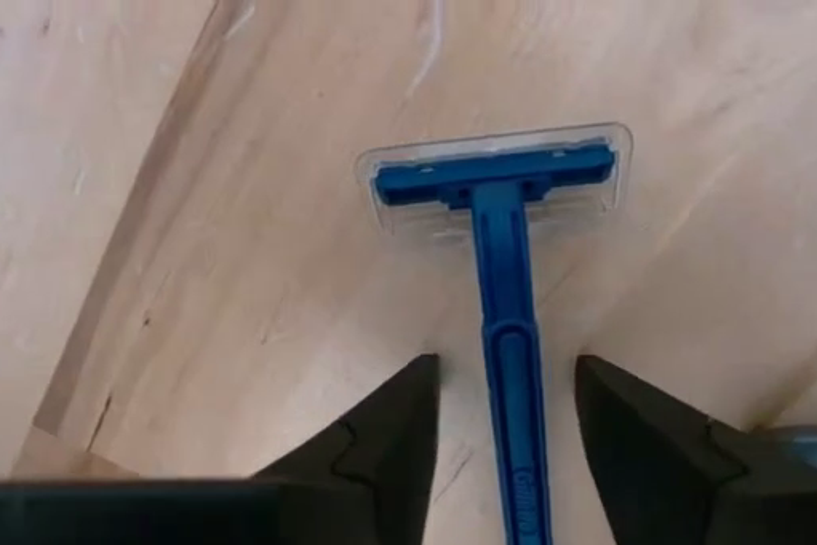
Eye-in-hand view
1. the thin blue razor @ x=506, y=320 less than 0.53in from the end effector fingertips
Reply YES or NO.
NO
